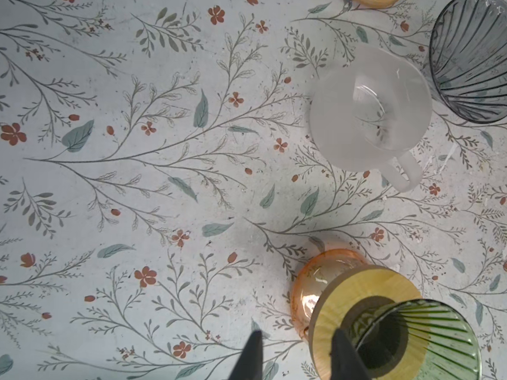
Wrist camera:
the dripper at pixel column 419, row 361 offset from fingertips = right: 97 mm, down: 129 mm and forward: 80 mm
